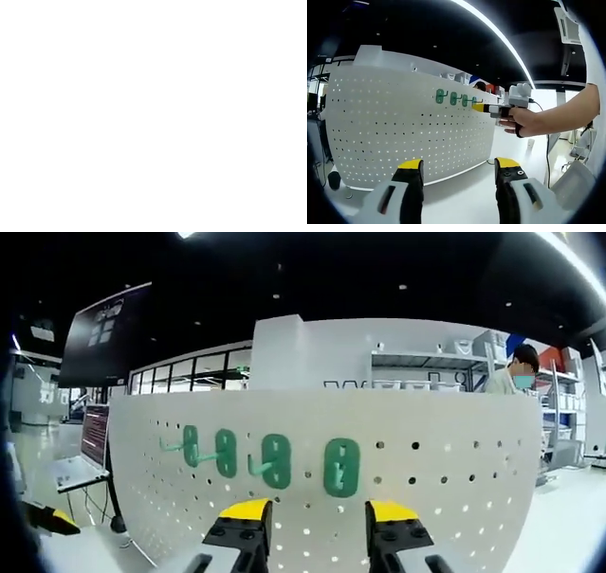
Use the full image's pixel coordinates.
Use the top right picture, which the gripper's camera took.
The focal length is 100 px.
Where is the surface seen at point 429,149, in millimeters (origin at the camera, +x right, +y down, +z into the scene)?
(-90, 110, 284)

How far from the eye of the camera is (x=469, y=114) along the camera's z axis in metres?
0.378

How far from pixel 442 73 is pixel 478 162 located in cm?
301.8

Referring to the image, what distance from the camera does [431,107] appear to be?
0.917ft

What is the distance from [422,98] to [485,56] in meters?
3.107

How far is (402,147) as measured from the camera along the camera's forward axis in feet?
0.755

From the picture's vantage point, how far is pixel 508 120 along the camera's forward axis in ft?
1.017

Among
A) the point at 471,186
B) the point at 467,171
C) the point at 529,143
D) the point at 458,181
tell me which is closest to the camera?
the point at 471,186

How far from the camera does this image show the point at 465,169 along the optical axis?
0.405 m

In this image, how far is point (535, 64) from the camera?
240.0 centimetres

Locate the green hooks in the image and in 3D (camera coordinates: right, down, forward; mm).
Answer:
(453,98), at (-15, -51, 324)

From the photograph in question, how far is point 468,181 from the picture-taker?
1.086ft

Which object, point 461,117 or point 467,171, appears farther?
point 467,171

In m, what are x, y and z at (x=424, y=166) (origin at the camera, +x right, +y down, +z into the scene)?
(-0.108, 0.172, 0.277)

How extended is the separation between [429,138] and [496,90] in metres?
4.944

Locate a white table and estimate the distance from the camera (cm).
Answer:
(461,198), 23.2 cm

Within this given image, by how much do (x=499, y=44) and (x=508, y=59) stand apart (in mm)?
780

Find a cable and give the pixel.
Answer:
[547,154]

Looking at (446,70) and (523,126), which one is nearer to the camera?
(523,126)

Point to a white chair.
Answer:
(576,180)

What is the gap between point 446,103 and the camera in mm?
311
